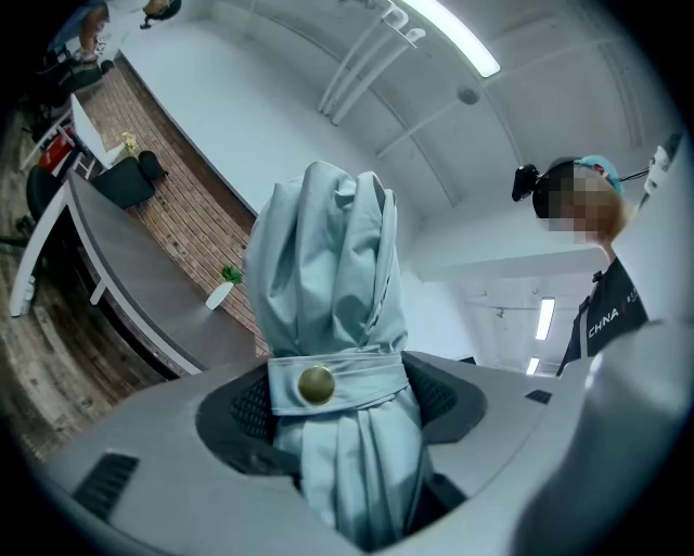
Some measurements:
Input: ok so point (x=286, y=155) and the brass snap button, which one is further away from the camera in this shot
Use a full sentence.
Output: Of point (x=286, y=155) and the brass snap button, the more remote from the camera is point (x=286, y=155).
